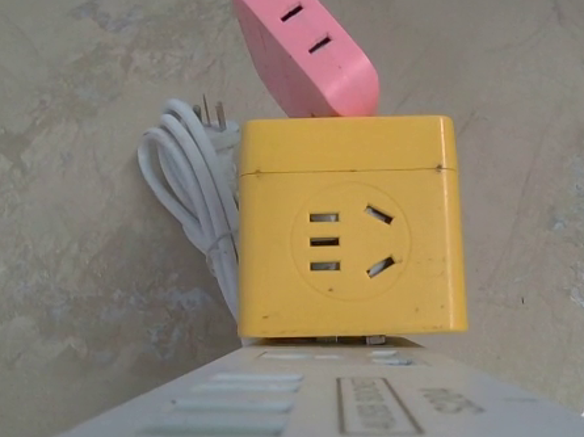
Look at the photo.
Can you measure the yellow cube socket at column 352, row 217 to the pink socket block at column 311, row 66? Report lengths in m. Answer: It comes to 0.043 metres.
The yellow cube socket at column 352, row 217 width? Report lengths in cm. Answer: Close to 5.6 centimetres.
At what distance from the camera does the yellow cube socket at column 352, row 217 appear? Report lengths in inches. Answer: Looks like 5.2 inches.
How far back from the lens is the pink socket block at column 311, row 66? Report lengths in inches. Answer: 5.4 inches, roughly.
